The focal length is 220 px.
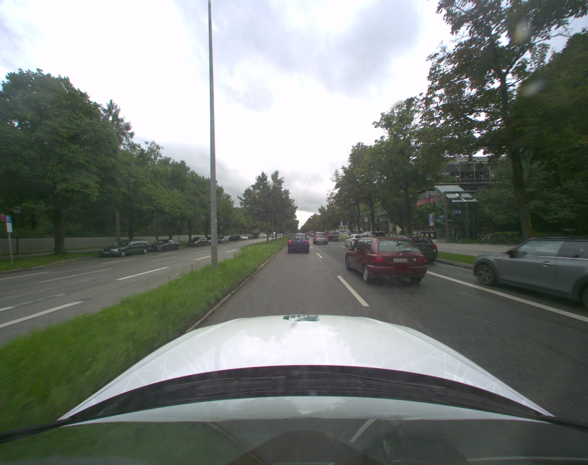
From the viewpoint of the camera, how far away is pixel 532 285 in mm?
5111

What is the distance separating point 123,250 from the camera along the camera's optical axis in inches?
784

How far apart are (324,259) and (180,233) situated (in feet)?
187

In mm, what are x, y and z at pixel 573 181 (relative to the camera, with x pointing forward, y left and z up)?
(17040, -21346, 3758)

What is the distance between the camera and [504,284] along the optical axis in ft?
20.8

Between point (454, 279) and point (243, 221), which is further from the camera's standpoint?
point (243, 221)

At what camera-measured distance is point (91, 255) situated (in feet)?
62.6

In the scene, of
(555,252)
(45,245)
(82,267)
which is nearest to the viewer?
(555,252)

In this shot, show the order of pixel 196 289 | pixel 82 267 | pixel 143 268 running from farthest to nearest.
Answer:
pixel 82 267
pixel 143 268
pixel 196 289

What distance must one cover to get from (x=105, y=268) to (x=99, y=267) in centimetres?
121

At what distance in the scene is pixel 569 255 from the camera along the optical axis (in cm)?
453

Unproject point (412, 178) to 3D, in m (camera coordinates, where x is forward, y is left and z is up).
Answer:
(15.00, -7.83, 3.57)

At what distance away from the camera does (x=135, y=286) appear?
6624mm

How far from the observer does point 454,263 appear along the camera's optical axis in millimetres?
10545

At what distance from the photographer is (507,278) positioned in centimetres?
568

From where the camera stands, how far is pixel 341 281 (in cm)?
685

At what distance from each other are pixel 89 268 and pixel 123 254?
349 inches

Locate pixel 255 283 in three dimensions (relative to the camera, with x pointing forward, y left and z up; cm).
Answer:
(679, 133, -160)

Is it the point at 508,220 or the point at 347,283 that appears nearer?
the point at 347,283

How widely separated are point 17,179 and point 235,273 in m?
21.4

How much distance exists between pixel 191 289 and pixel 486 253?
7.95 metres

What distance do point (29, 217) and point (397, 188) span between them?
7528cm
